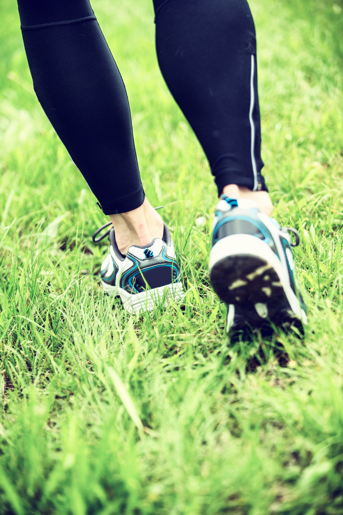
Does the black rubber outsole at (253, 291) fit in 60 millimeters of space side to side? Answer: nope
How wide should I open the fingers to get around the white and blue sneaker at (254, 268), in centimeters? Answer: 11.3 centimeters
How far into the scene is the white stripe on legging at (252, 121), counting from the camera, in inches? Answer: 24.2 inches
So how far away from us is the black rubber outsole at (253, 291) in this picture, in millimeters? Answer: 511 millimeters
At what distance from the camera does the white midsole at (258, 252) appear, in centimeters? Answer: 49.1 centimeters
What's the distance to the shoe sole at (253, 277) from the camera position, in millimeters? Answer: 499 millimeters
